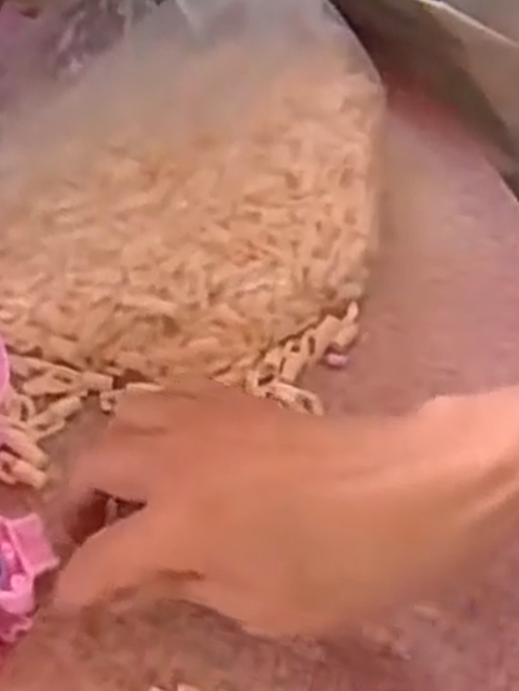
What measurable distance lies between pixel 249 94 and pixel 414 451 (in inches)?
9.06

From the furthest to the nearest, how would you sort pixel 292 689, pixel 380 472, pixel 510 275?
1. pixel 510 275
2. pixel 292 689
3. pixel 380 472

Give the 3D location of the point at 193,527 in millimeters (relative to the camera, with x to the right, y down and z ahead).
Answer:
(-21, 56, 309)

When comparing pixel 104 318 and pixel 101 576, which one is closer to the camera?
pixel 101 576

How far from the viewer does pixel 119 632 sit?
365mm

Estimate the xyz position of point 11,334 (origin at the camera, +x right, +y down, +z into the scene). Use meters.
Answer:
(-0.108, -0.005, 0.429)

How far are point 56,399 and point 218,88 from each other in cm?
16.8

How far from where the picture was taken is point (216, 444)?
1.068 ft

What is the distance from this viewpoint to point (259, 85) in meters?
0.482

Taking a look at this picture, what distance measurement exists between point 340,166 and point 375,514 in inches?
8.15

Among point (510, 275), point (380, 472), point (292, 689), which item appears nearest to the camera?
point (380, 472)

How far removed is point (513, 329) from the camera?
0.454 m

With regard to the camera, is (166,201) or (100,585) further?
(166,201)

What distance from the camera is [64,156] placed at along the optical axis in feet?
1.472

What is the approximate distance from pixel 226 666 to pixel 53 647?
2.48 inches

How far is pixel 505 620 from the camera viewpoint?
1.213 ft

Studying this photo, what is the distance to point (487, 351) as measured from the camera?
44.6 centimetres

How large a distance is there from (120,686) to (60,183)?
0.724 feet

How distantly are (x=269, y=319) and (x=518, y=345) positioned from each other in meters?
0.110

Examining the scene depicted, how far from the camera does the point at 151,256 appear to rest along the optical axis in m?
0.437

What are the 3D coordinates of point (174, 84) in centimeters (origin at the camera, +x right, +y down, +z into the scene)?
(-3.9, -12.1, 45.8)

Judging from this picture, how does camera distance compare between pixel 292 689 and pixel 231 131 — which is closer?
pixel 292 689

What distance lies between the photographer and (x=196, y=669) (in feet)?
1.176
